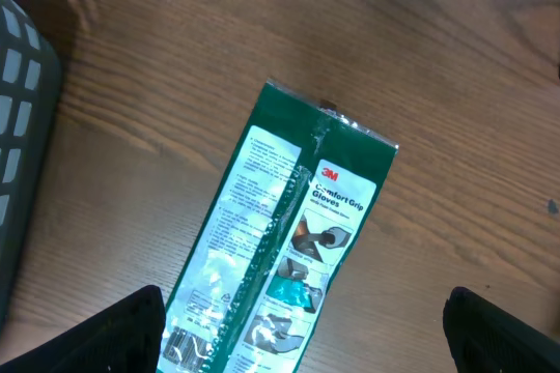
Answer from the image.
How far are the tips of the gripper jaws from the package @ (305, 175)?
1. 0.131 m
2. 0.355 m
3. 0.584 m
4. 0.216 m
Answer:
4
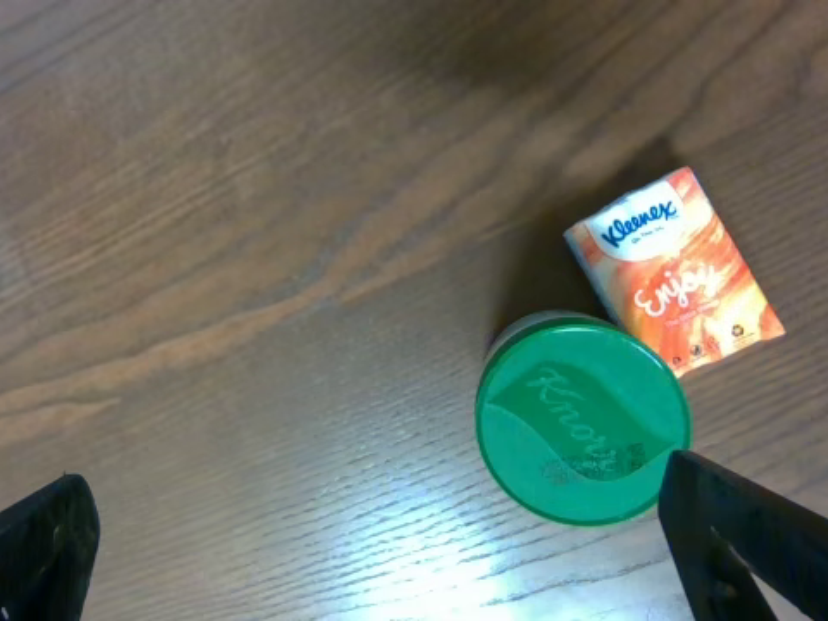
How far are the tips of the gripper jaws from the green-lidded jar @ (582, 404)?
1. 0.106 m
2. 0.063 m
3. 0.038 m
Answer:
1
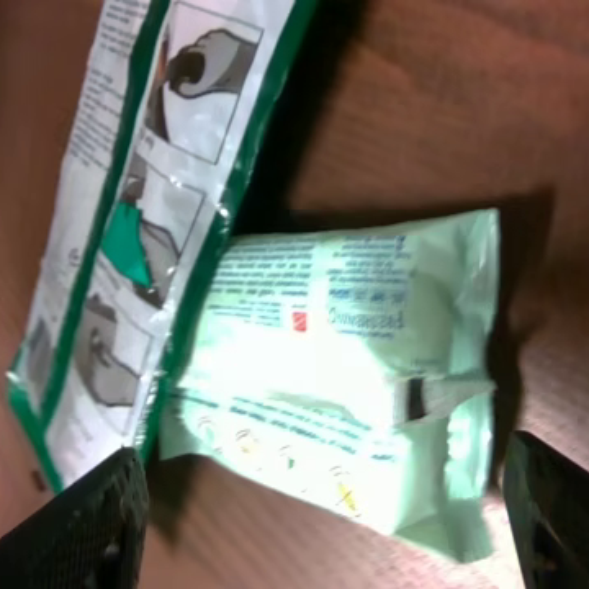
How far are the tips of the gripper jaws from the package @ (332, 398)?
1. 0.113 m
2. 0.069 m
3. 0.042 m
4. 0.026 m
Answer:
3
